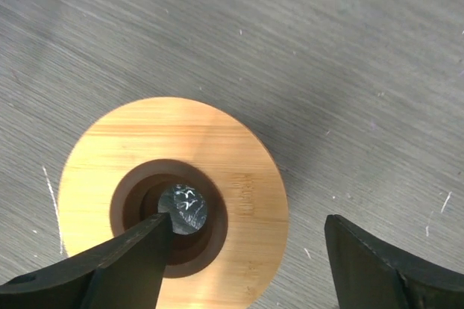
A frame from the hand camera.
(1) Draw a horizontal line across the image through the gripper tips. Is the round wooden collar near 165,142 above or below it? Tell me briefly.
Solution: In the image, the round wooden collar near 165,142 is above the gripper tips.
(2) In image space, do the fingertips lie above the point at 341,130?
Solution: No.
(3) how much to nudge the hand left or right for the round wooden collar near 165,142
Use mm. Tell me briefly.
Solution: Best guess: 39 mm left.
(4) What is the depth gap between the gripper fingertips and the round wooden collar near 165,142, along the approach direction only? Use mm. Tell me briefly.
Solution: 33 mm ahead.
